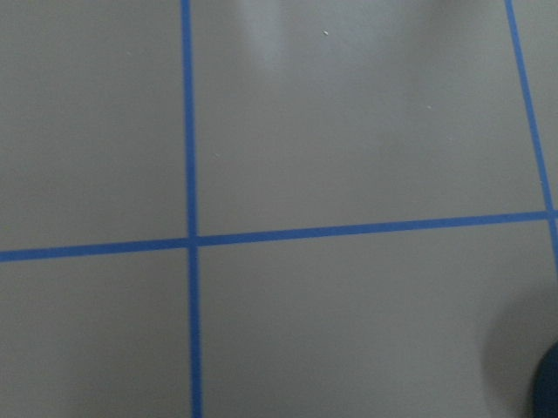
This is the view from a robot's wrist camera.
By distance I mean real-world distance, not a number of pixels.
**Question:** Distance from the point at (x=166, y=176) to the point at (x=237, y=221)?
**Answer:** Measured point to point, the point at (x=237, y=221) and the point at (x=166, y=176) are 8.3 cm apart.

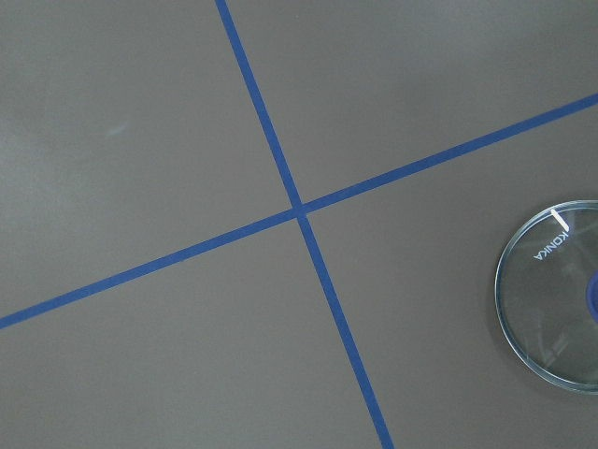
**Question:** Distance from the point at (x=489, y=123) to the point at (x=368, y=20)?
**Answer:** Measured point to point, the point at (x=368, y=20) and the point at (x=489, y=123) are 15.6 cm apart.

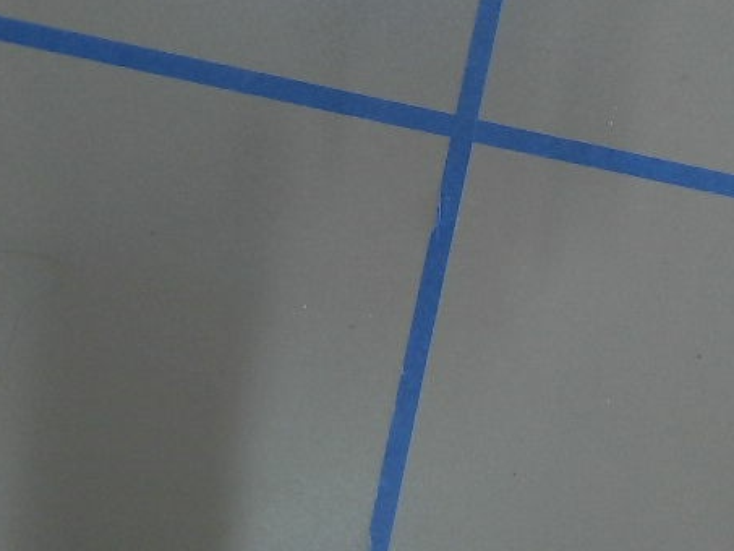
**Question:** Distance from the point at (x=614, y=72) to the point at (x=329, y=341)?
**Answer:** Measured point to point, the point at (x=329, y=341) and the point at (x=614, y=72) are 17.4 cm apart.

